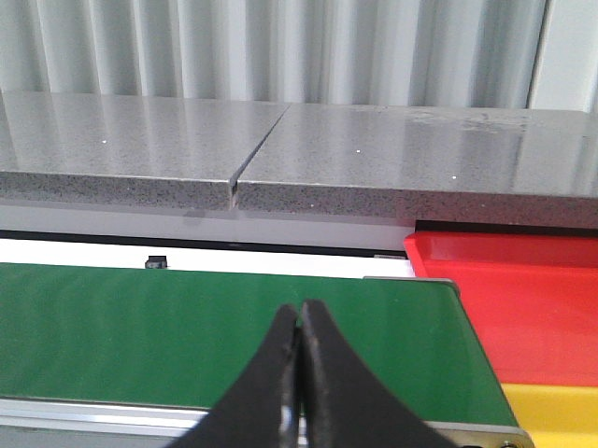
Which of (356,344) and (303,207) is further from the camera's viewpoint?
(303,207)

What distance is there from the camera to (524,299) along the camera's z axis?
48.7cm

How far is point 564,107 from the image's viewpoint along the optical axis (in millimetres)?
1045

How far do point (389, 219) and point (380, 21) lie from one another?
670 mm

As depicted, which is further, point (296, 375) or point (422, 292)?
point (422, 292)

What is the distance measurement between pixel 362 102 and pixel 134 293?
2.889 feet

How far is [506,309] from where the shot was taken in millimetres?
470

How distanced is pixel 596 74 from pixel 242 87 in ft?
2.594

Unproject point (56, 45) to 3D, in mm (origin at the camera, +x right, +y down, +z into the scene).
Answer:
(-586, -410, 1134)

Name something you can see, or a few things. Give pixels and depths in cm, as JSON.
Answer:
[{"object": "red tray", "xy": [524, 298], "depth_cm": 48.9}, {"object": "yellow tray", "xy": [553, 412], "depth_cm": 32.5}]

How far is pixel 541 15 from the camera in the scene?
3.285ft

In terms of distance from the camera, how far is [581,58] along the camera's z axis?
3.296ft

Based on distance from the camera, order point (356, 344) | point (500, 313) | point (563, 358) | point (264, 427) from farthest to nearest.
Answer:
1. point (500, 313)
2. point (563, 358)
3. point (356, 344)
4. point (264, 427)

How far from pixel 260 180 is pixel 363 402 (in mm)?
476

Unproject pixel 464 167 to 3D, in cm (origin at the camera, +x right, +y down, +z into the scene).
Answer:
(22.0, -5.9, 60.3)

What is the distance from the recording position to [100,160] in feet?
2.005

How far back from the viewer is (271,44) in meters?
1.100

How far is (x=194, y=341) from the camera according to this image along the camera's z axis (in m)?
0.310
